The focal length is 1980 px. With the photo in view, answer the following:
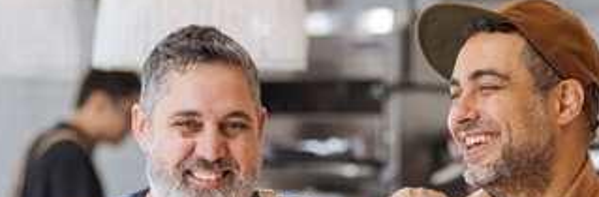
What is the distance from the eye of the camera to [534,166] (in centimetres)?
279

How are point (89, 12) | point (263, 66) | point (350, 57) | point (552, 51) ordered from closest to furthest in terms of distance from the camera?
point (552, 51) → point (263, 66) → point (350, 57) → point (89, 12)

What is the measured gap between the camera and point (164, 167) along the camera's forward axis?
2890 mm

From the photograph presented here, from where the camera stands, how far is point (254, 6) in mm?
3986

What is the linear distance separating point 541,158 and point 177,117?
1.74ft

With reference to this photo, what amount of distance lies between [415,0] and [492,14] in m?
4.74

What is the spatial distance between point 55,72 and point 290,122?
111 inches

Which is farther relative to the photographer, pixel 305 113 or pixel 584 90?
pixel 305 113

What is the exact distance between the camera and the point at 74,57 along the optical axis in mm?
4522

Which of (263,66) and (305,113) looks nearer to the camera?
(263,66)

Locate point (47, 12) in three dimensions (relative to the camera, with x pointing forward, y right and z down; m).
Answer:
(4.47, -0.57, -0.20)

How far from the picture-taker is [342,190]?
722 cm

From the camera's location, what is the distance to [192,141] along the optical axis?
2.89 metres

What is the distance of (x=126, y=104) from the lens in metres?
5.78

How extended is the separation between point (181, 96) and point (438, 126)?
14.2ft

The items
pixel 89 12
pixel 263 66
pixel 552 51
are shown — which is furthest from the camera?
pixel 89 12

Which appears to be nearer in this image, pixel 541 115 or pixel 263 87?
pixel 541 115

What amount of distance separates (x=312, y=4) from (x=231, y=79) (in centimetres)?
509

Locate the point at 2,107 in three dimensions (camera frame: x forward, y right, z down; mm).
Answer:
(8562, -1289, 41)

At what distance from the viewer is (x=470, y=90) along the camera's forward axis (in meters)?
2.81

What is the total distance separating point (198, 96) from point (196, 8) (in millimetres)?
1099

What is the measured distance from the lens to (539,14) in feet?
9.14

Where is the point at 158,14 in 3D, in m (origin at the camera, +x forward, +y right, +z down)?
(4.00, -0.28, -0.17)
